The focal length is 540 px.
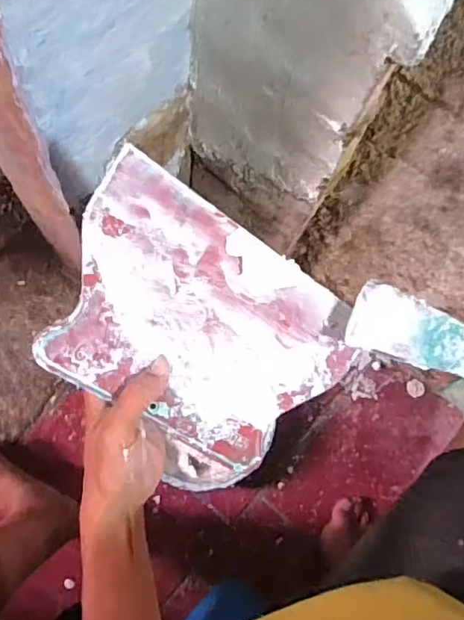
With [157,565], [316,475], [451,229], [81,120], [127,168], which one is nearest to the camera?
[127,168]

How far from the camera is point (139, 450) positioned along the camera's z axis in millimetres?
338

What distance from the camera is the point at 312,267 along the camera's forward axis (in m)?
0.790

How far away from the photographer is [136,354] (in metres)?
0.347

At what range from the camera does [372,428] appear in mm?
809

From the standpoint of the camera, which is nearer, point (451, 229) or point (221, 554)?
point (451, 229)

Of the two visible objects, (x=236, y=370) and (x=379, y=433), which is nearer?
(x=236, y=370)

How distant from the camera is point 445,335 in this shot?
14.46 inches

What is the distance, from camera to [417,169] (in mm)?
523

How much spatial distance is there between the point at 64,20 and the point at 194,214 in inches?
6.08

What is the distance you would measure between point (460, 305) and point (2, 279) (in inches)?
25.58

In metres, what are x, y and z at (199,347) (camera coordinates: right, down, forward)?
(-0.023, 0.026, 0.363)

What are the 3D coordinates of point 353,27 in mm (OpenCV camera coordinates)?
(82, -194, 388)

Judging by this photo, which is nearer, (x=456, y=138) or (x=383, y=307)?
(x=383, y=307)

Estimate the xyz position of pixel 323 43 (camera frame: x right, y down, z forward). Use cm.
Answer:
(6.6, -19.6, 41.6)

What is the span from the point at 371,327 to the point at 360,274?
1.219 ft

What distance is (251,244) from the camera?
36.0 cm

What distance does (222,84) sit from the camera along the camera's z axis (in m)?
0.524

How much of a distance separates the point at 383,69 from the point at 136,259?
0.227m

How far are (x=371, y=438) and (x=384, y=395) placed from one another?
0.067 metres

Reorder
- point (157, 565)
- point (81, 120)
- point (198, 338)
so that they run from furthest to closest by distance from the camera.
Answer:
point (157, 565) > point (81, 120) > point (198, 338)

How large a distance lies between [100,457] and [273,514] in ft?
1.610

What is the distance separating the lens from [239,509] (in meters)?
0.756
